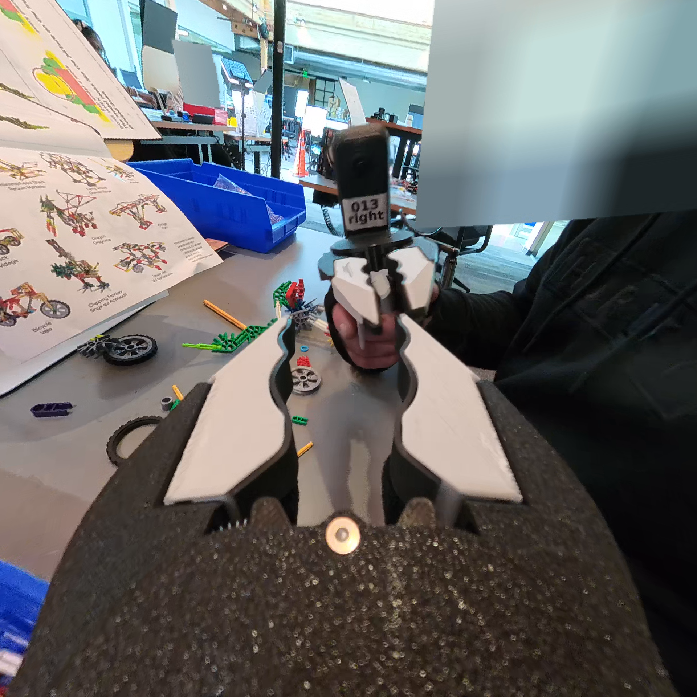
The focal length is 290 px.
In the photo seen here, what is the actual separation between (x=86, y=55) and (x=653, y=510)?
663 mm

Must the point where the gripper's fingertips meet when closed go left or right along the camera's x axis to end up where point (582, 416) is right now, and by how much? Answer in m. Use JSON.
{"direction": "right", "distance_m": 0.177}

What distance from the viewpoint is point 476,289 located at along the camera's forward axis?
2649mm

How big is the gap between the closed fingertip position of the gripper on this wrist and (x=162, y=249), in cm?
22.8

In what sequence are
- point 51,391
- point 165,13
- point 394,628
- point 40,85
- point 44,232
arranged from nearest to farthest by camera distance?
point 394,628 < point 44,232 < point 51,391 < point 40,85 < point 165,13

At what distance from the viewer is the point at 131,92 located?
7.465 ft

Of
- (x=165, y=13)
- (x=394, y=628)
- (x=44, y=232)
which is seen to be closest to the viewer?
(x=394, y=628)

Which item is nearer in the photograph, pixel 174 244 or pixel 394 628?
pixel 394 628

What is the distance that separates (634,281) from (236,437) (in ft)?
0.993

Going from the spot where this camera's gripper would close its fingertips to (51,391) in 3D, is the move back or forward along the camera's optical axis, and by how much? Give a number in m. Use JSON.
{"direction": "forward", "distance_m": 0.104}

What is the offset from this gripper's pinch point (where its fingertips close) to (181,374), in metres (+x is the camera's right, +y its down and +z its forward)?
(-0.170, 0.042, 0.146)

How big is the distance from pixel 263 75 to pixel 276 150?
2153 millimetres

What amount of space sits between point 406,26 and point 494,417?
23.216 ft

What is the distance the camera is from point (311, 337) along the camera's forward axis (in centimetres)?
39.0

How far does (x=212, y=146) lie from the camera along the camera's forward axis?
2.855m

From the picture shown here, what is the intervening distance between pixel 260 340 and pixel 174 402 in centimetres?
20.3

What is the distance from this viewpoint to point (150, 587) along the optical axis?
45 millimetres

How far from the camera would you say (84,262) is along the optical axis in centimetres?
22.2

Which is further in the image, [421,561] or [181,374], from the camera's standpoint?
[181,374]

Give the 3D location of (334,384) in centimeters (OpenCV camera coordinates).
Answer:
(-1.5, 4.0, 32.5)

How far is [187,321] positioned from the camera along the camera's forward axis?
36.7cm

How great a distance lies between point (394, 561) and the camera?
0.157 ft

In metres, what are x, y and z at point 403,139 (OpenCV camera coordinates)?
(0.458, -1.739, 2.434)

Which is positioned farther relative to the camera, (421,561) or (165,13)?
(165,13)

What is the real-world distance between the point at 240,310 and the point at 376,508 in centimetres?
30.7

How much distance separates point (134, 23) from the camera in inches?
193.23

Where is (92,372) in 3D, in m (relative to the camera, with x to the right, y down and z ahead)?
(-0.245, 0.023, 0.280)
